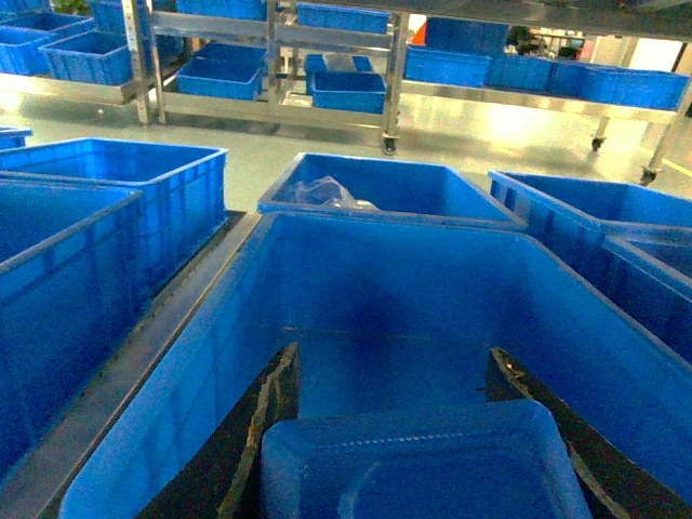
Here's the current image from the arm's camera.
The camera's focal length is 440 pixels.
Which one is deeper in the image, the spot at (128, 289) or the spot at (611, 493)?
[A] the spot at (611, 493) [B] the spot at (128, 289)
B
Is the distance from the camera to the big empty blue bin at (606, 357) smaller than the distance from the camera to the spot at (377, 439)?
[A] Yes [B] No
B
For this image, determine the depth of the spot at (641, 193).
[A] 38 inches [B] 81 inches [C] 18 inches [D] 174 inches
A
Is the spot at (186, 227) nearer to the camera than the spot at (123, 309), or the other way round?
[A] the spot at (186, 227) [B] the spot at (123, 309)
B
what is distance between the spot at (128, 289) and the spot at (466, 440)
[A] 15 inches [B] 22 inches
B
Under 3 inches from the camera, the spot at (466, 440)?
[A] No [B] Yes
B
